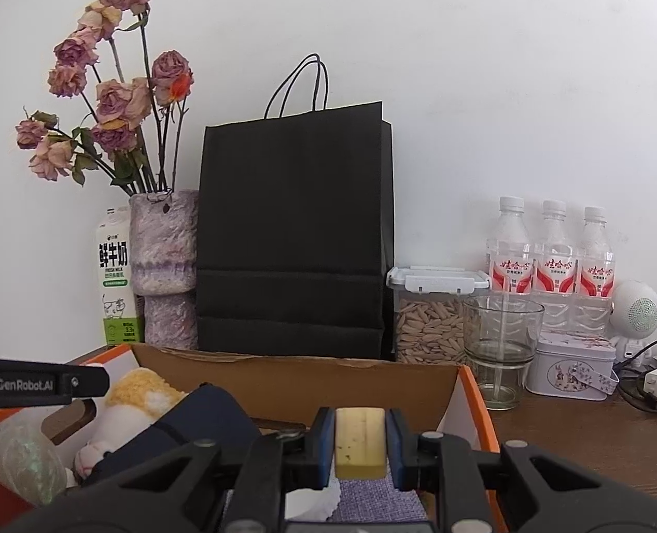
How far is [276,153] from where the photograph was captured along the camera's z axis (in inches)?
18.37

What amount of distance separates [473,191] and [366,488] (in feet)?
1.43

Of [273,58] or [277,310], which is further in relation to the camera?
[273,58]

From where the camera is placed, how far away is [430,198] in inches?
20.45

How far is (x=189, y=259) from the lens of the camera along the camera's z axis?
52.9 centimetres

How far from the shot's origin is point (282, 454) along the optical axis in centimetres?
8.0

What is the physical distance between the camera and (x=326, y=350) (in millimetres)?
456

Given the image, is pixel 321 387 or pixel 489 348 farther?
pixel 489 348

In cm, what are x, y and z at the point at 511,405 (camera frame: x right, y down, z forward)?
(19.0, 14.1, 35.0)

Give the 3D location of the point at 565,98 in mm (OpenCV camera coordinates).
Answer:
(334, -262, 448)

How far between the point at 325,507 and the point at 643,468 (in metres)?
0.28

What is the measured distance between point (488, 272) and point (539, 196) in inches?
5.58

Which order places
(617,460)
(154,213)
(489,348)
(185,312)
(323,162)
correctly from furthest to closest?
(185,312) → (154,213) → (323,162) → (489,348) → (617,460)

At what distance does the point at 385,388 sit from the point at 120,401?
20.9 cm

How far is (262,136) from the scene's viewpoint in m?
0.47

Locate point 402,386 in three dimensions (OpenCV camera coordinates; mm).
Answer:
(60, 98, 301)

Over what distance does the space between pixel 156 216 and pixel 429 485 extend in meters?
0.52

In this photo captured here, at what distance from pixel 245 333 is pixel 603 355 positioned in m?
0.44

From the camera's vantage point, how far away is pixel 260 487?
0.06 m

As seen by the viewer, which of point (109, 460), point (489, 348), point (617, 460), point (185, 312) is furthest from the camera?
point (185, 312)

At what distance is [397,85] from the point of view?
1.690ft

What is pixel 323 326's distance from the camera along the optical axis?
1.501 ft

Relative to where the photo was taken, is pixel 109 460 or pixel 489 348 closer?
pixel 109 460
